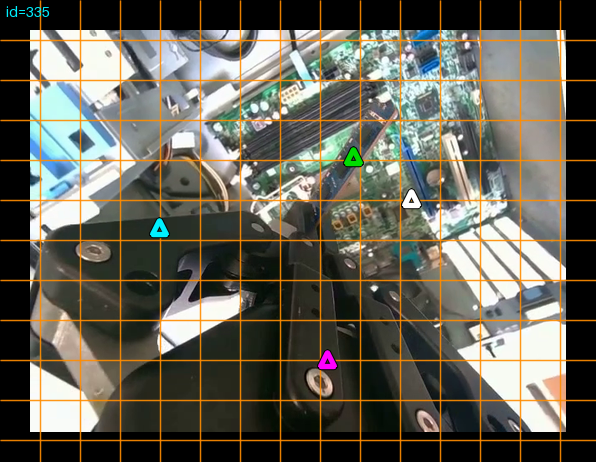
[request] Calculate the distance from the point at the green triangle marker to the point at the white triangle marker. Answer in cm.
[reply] They're about 25 cm apart.
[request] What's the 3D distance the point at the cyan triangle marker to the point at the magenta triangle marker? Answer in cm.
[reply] About 5 cm.
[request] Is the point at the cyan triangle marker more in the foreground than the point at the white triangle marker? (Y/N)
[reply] Y.
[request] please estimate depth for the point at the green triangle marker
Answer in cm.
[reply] It's roughly 14 cm from the lens.
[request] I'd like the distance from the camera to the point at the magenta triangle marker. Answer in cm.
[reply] It's 7 cm away.
